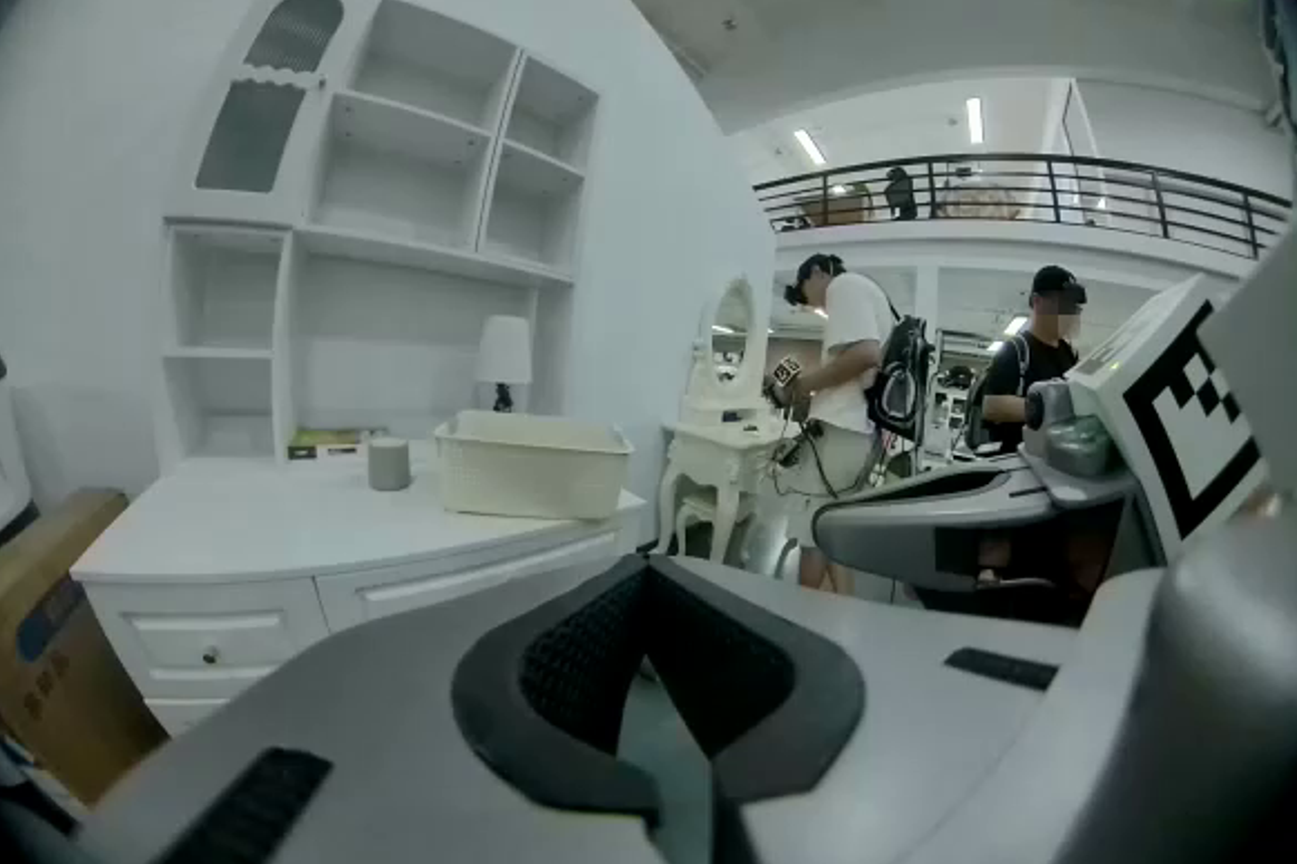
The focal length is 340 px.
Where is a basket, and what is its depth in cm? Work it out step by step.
Location: (503, 463)
Edges: (440, 459), (623, 474)
Apparent span = √((623 - 440)² + (474 - 459)²) = 184 px
True span ≈ 32.3 cm
Distance from the camera = focal length · true span / apparent span = 340 · 32.3 / 184 = 59.7 cm
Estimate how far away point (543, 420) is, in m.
0.793
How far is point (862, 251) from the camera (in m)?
3.205
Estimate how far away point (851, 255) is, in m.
3.296
